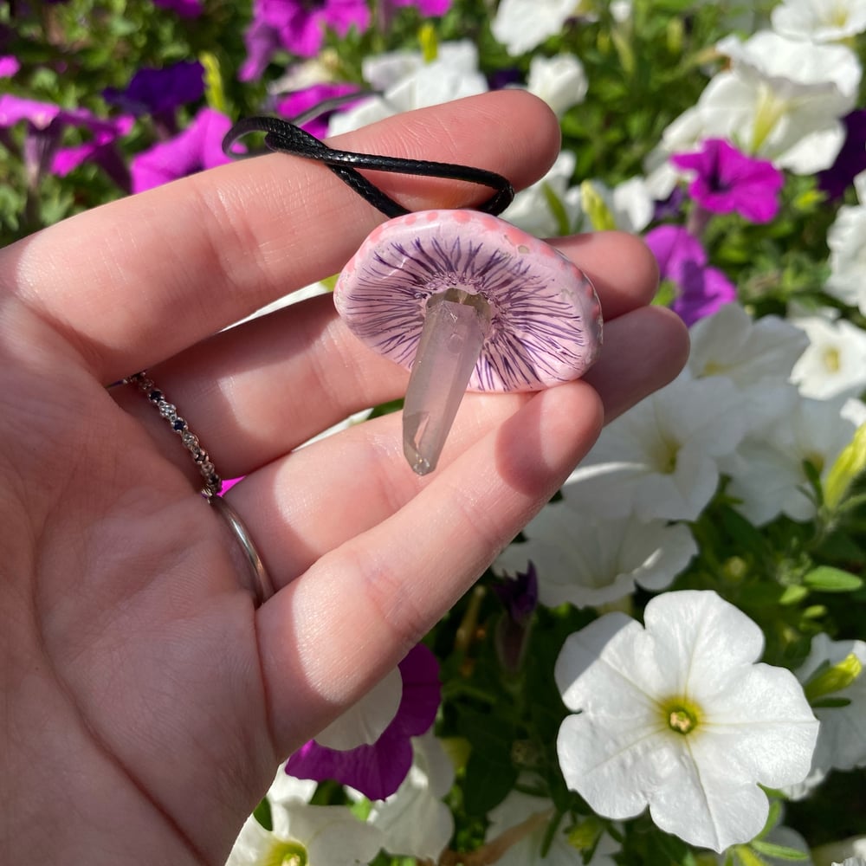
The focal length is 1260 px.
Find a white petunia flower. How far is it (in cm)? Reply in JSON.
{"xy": [681, 718], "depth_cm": 30.0}
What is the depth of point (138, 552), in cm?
30.0
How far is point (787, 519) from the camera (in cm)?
36.1
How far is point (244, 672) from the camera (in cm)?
28.6
